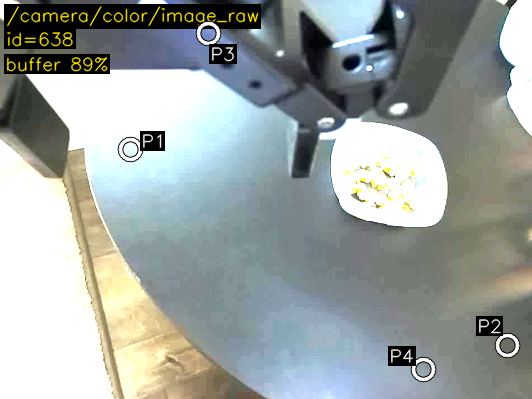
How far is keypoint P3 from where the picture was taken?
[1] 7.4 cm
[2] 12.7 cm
1
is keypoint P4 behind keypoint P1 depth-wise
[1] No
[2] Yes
1
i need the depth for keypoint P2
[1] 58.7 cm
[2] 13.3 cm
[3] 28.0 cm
1
